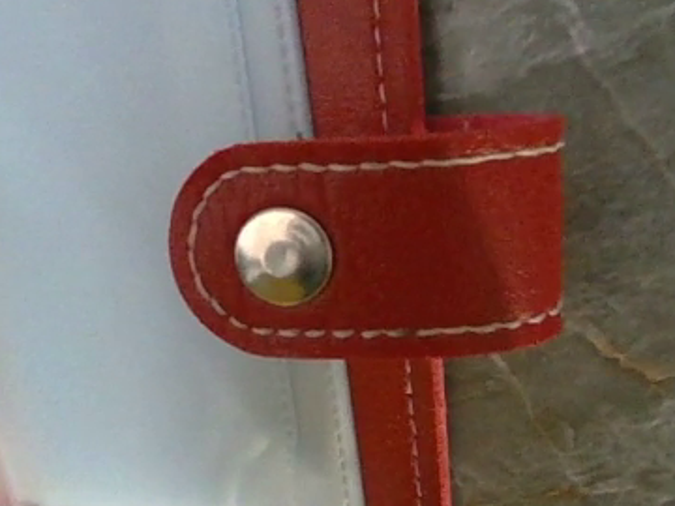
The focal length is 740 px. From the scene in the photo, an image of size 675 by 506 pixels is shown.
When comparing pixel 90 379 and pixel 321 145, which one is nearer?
pixel 321 145

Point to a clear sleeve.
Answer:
(94,175)

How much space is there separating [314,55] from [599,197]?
0.035 meters

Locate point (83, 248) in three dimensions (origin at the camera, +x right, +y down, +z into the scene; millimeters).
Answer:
(-36, -1, 100)

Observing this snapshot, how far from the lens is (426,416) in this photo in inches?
3.62

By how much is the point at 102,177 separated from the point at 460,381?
0.054 meters

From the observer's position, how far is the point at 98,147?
9.5 centimetres

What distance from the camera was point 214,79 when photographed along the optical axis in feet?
0.286

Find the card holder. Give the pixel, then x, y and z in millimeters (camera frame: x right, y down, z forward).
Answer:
(345, 25), at (1, -25, 81)

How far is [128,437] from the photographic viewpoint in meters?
0.106

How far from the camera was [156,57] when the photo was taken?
89mm

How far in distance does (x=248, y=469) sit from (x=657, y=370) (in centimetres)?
5.3

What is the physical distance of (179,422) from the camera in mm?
103

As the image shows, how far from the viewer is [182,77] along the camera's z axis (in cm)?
8.9

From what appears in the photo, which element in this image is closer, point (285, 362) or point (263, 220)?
point (263, 220)

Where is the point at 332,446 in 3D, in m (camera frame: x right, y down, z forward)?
(-0.001, 0.025, 0.095)

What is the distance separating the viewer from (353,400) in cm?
9.4

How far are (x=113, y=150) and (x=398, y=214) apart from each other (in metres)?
0.044
